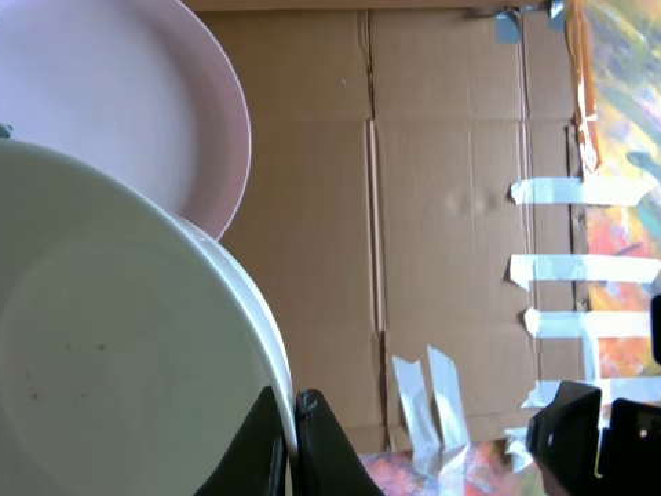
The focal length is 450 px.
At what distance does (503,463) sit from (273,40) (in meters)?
0.887

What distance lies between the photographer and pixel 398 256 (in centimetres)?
82.3

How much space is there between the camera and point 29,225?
112mm

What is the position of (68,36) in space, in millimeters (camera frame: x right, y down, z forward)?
(-145, -117, 235)

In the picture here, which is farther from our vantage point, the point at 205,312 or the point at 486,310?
the point at 486,310

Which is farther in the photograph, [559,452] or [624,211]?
[624,211]

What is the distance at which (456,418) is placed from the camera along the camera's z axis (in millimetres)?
851

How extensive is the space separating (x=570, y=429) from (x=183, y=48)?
0.303m

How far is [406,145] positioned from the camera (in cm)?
82.5

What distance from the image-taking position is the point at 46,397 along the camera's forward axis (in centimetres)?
12.4

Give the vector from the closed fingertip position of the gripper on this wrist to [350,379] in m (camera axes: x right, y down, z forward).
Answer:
(0.043, 0.201, 0.710)

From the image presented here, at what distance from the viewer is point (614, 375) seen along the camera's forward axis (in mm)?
923

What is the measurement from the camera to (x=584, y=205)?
2.977ft

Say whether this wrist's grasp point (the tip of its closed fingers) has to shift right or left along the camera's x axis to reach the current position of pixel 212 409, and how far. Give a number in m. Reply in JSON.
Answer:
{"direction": "left", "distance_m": 0.023}

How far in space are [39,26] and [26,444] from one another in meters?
0.215

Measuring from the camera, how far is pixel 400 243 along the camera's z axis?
82.4 cm

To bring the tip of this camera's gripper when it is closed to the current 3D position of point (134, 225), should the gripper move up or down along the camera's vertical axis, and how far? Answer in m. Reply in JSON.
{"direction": "up", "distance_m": 0.040}

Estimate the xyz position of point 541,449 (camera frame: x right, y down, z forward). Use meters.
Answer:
(0.101, 0.097, 0.223)

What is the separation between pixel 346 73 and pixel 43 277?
755 millimetres

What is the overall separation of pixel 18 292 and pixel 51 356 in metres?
0.021

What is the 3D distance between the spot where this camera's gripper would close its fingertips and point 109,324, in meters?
0.062

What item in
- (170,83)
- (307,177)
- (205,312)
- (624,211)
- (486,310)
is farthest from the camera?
(624,211)

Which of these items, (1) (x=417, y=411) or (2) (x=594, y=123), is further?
(2) (x=594, y=123)

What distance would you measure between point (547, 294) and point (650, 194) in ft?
0.981

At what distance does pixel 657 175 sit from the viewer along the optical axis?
0.944 meters

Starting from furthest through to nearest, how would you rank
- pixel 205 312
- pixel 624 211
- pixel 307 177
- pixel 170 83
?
1. pixel 624 211
2. pixel 307 177
3. pixel 170 83
4. pixel 205 312

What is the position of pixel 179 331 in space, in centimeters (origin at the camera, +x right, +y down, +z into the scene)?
(-4.2, 2.3, 12.1)
